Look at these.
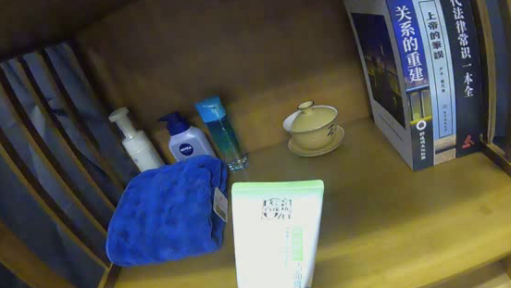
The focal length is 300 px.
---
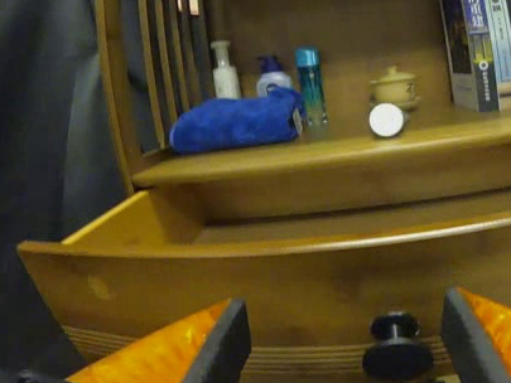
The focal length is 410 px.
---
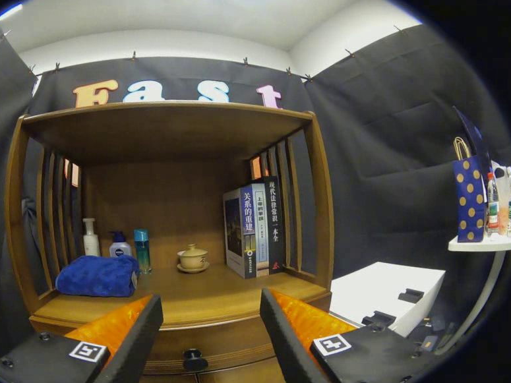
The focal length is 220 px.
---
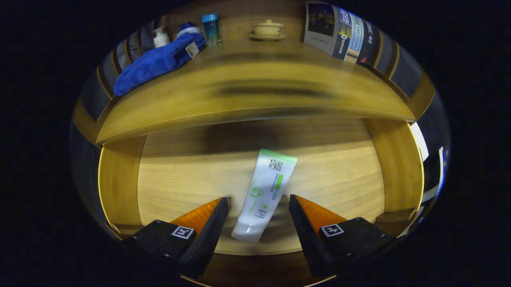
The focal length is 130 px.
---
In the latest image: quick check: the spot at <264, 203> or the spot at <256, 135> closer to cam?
Pretty sure it's the spot at <264, 203>.
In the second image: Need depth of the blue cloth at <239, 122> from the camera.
I'd estimate 52.6cm.
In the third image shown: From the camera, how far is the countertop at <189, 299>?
Maybe 34.9cm.
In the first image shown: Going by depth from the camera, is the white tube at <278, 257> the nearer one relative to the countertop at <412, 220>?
yes
